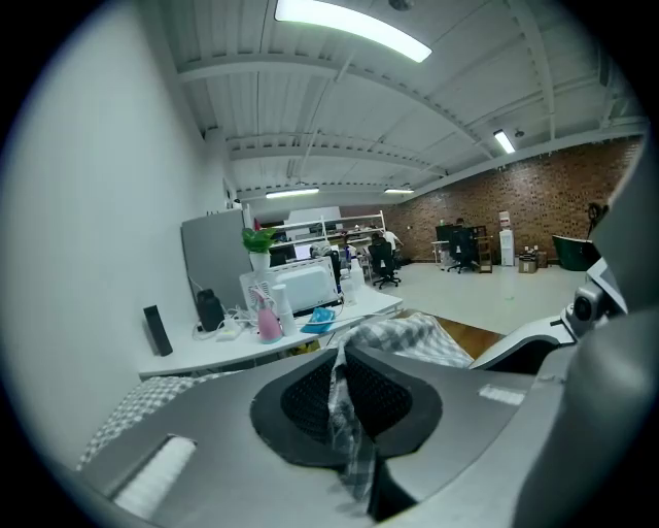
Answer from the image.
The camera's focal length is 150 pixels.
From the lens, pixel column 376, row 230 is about 4.40 m away.
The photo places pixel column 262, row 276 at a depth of 0.67 m.
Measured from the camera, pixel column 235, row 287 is 1.02 m away.
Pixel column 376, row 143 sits 2.41 m from the camera.
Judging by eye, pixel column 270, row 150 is 2.04 m from the camera.
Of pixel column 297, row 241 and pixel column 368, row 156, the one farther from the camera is pixel column 297, row 241.
